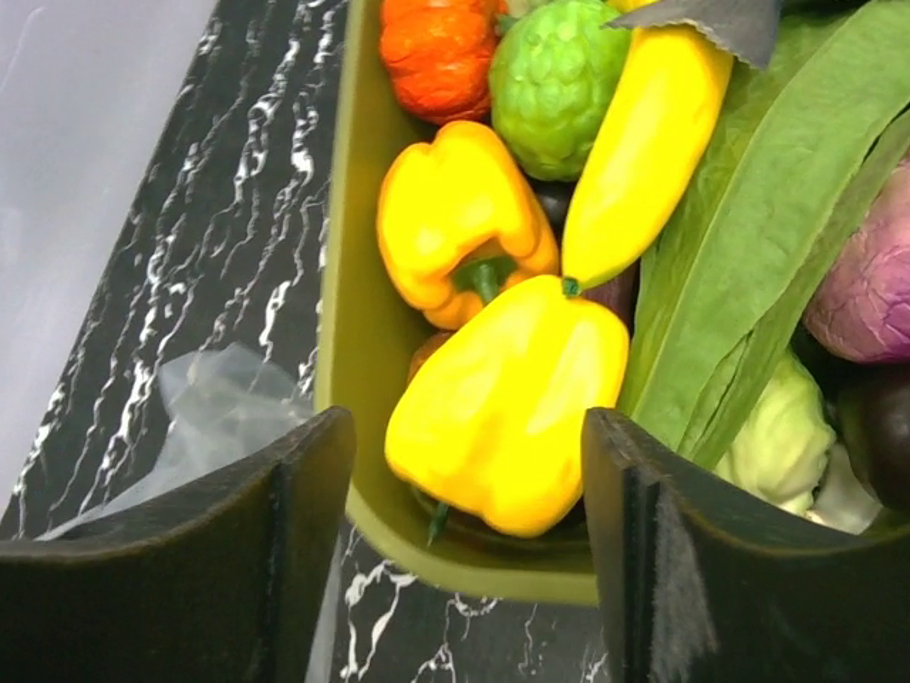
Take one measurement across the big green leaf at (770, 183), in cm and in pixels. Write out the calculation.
True size ≈ 5.3 cm
Edge pixels: (709, 146), (849, 232)
Size in pixels = √((849 - 709)² + (232 - 146)²) = 164 px
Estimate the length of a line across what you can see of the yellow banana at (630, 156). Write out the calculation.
True size ≈ 3.4 cm
Edge pixels: (594, 143), (690, 178)
Size in pixels = √((690 - 594)² + (178 - 143)²) = 102 px
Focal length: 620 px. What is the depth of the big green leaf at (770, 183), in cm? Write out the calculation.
Distance = focal length · true size / size in pixels = 620 · 5.3 / 164 = 20.0 cm
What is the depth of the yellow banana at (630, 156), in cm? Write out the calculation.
Distance = focal length · true size / size in pixels = 620 · 3.4 / 102 = 20.7 cm
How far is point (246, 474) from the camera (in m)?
0.097
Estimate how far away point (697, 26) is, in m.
0.194
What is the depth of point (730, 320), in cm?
19.3
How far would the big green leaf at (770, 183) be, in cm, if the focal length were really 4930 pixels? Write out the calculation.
Distance = focal length · true size / size in pixels = 4930 · 5.3 / 164 = 159.3 cm
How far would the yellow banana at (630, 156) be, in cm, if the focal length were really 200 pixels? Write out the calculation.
Distance = focal length · true size / size in pixels = 200 · 3.4 / 102 = 6.7 cm
